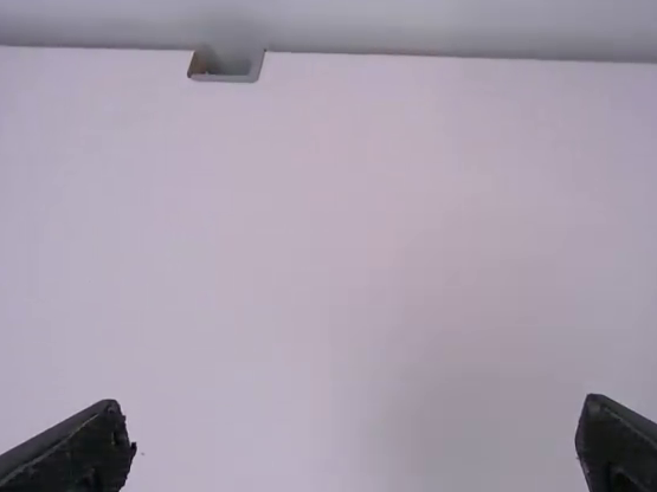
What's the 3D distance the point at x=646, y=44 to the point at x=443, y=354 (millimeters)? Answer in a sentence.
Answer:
The distance of the point at x=646, y=44 from the point at x=443, y=354 is about 290 mm.
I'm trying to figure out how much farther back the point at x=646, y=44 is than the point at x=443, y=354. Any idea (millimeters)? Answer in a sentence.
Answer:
The camera's distance to the point at x=646, y=44 is greater than its distance to the point at x=443, y=354 by 57 mm.
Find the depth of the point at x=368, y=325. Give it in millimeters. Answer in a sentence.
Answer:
The point at x=368, y=325 lies at roughly 305 mm from the camera.
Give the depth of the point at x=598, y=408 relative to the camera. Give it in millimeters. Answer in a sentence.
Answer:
The depth of the point at x=598, y=408 is 84 mm.
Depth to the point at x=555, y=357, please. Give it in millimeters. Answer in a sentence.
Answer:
The distance between the camera and the point at x=555, y=357 comes out to 277 mm.
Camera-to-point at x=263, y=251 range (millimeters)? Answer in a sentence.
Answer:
The estimated depth of the point at x=263, y=251 from the camera is 336 mm.
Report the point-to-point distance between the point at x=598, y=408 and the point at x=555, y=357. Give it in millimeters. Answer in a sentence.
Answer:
The direct distance between the point at x=598, y=408 and the point at x=555, y=357 works out to 216 mm.
